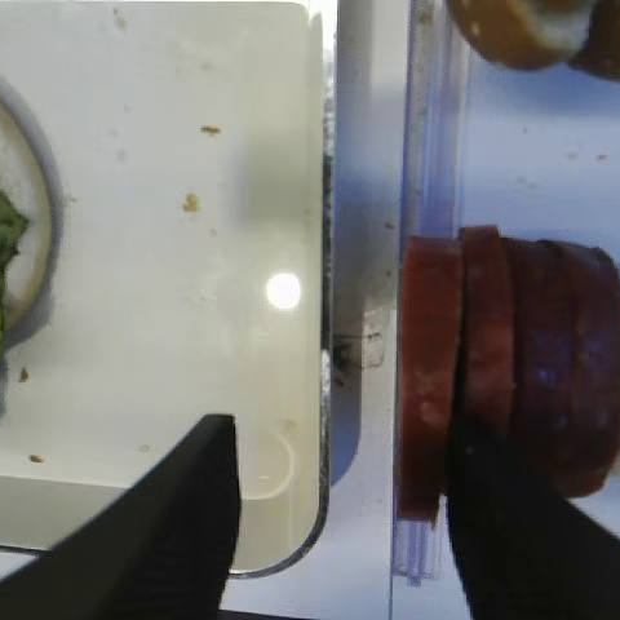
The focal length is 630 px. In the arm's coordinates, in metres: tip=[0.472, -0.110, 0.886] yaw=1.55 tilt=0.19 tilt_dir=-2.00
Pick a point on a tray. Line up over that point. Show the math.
Tray: at (176, 119)
Where the gripper would land: (381, 306)
Offset right in the image: about -0.059 m
Offset up in the image: about 0.052 m
Image right, in the arm's axes = (cos(yaw), sin(yaw)) = (cos(1.55), sin(1.55)) = (0.021, 1.000)
Image up, in the arm's axes = (-sin(yaw), cos(yaw)) = (-1.000, 0.021)
Move = offset right * image right + offset up * image up = -0.059 * (0.021, 1.000) + 0.052 * (-1.000, 0.021) = (-0.053, -0.058) m
New position = tip + move = (0.472, -0.110) + (-0.053, -0.058) = (0.419, -0.168) m
Length of the move = sqrt((-0.053)^2 + (-0.058)^2) = 0.079 m
Lined up before the move (within 0.02 m)? 0.079 >= 0.02, so no
